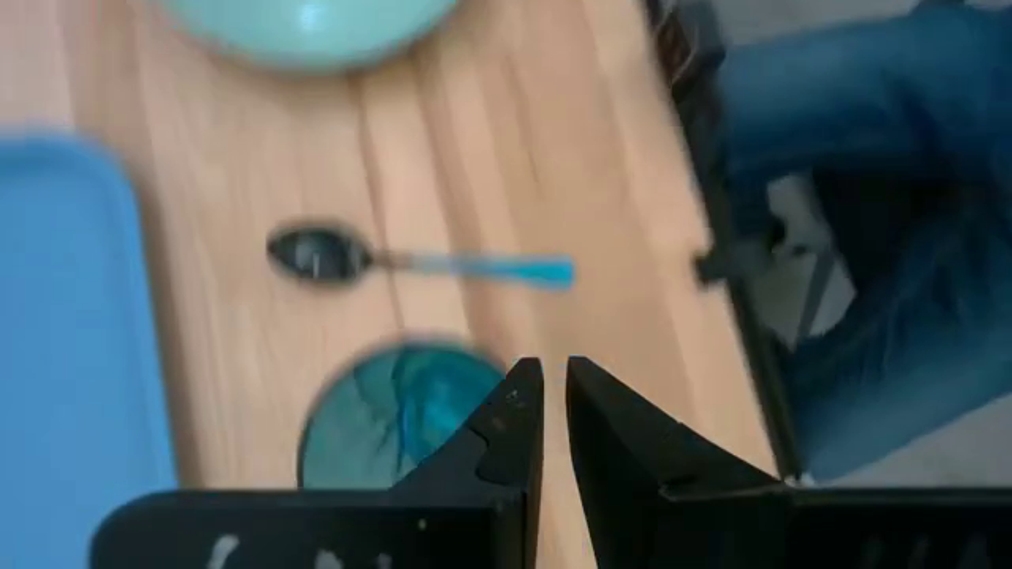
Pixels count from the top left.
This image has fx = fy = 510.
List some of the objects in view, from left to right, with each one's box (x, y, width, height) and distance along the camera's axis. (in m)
- blue tray: [0, 134, 177, 435], 0.324 m
- spoon with blue handle: [267, 223, 309, 68], 0.337 m
- teal glass cup: [299, 340, 205, 150], 0.336 m

